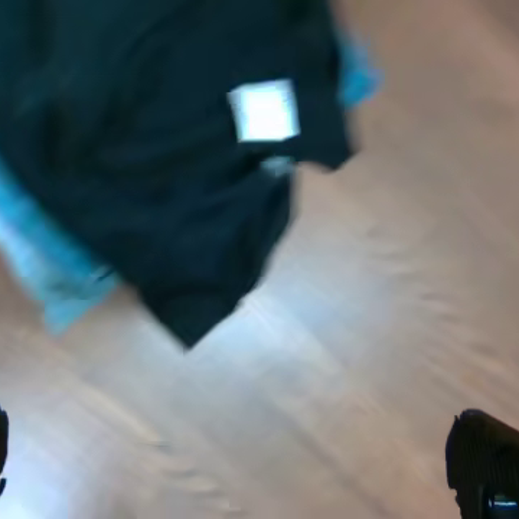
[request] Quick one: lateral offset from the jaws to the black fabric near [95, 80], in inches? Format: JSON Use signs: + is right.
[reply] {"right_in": -2.8}
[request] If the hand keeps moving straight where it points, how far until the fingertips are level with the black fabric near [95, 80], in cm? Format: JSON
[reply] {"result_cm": 18.8}
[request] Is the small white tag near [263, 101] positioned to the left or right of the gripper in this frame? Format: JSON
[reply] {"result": "right"}
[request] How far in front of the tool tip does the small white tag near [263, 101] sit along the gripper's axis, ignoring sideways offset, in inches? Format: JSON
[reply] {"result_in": 6.9}
